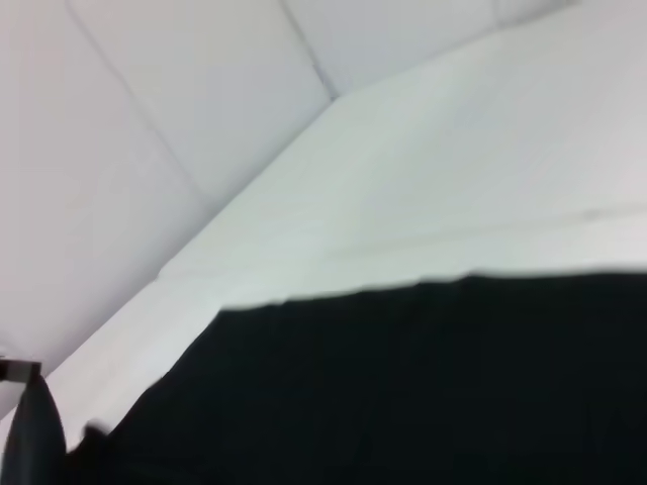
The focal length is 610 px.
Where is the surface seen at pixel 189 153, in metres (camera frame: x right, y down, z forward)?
(-0.247, -0.161, 1.085)

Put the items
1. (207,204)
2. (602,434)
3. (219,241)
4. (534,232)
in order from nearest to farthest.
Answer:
(602,434) → (534,232) → (219,241) → (207,204)

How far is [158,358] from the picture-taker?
70.0 cm

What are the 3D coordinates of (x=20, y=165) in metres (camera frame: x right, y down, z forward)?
(-0.452, -0.116, 0.906)

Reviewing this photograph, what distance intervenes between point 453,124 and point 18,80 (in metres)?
0.632

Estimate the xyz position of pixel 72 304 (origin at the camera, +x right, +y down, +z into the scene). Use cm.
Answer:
(-39.4, 9.3, 94.7)

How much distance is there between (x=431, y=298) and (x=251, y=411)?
17.2 centimetres

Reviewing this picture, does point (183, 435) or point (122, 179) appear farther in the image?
point (122, 179)

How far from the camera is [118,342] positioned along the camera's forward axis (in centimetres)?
81.9

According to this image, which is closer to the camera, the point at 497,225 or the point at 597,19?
the point at 497,225

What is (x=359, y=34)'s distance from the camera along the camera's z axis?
3.839 feet

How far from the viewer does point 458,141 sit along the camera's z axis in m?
0.744

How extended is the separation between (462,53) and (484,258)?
2.141ft

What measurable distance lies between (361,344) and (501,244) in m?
0.143

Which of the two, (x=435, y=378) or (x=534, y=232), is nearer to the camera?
(x=435, y=378)

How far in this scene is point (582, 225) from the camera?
46.7 cm

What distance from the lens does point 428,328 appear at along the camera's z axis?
463 mm

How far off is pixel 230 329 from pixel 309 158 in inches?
18.94

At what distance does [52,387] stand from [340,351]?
1.625 ft

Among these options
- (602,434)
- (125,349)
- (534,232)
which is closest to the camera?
(602,434)

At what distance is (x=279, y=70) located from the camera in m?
1.217

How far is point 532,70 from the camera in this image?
80.8 cm

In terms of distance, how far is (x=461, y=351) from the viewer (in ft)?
1.385
